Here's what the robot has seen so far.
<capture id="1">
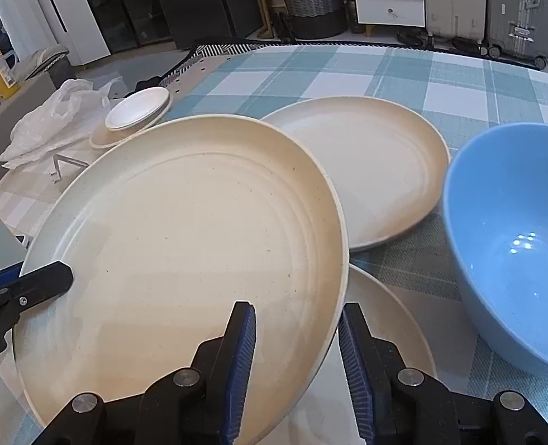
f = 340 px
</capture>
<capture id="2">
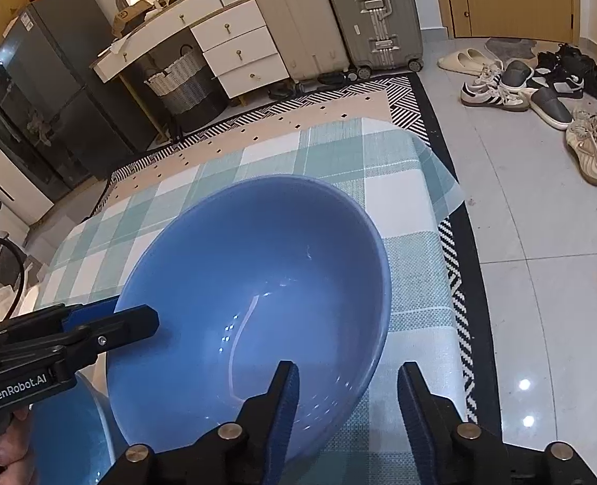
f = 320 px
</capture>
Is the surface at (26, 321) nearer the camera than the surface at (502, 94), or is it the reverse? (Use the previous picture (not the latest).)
surface at (26, 321)
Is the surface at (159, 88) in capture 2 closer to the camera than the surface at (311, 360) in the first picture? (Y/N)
N
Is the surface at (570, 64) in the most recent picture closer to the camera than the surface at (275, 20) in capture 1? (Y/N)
Y
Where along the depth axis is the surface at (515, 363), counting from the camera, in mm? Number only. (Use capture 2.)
542
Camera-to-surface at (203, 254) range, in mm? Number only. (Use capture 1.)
182
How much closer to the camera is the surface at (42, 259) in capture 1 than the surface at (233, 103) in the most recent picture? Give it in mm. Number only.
1751
